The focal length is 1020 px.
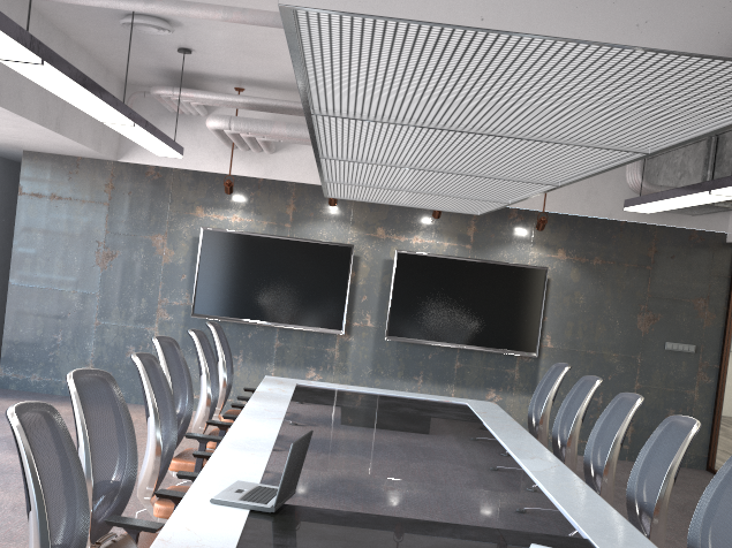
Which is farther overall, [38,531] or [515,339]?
[515,339]

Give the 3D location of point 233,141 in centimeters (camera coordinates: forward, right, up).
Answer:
(994, -129, 129)

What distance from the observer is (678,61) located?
2.51m

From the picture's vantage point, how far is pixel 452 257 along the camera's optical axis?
10.7 metres

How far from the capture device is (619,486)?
941 cm

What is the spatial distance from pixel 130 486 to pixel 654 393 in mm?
7699

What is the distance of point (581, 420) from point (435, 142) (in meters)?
3.01

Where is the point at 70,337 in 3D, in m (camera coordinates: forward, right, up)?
(10.77, -3.13, -0.68)

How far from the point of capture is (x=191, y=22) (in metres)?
7.45

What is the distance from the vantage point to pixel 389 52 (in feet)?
9.13

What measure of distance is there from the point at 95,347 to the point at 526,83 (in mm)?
8572

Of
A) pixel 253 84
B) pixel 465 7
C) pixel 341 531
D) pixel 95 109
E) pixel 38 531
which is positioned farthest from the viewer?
pixel 253 84

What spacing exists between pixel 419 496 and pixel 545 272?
653 cm

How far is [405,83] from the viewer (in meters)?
3.21

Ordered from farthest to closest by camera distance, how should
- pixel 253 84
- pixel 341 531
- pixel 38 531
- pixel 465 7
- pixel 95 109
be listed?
pixel 253 84 > pixel 95 109 > pixel 341 531 > pixel 38 531 > pixel 465 7

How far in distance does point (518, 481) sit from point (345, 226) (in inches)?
236

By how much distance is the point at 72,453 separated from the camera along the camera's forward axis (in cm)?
342

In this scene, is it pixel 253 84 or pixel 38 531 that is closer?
pixel 38 531

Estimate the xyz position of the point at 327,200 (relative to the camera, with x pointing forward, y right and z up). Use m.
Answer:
(10.82, -0.40, 0.77)

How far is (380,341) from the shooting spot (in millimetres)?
10850

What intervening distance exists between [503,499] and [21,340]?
745 centimetres

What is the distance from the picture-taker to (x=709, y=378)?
1094 centimetres

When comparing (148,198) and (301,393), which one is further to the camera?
(148,198)
